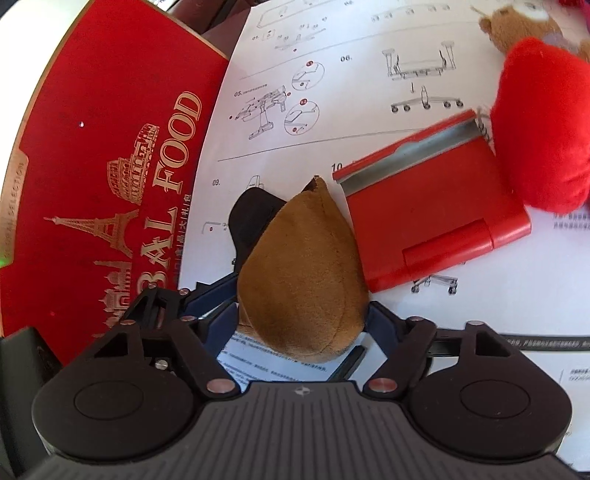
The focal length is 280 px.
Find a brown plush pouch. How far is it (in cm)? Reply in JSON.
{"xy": [302, 289], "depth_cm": 13.6}
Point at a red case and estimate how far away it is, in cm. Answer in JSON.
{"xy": [429, 215], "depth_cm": 13.7}
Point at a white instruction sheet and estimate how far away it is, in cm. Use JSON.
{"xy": [326, 82], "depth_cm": 20.5}
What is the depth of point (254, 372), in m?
0.196
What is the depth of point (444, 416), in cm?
4.4
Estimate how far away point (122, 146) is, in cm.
20.4
